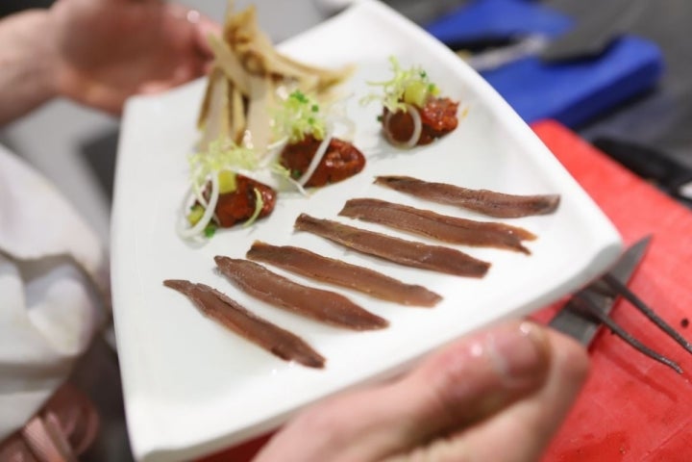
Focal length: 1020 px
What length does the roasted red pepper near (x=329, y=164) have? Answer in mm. About 42 mm.
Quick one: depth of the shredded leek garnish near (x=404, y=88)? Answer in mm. About 517 mm.
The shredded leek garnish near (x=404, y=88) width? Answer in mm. About 36 mm.
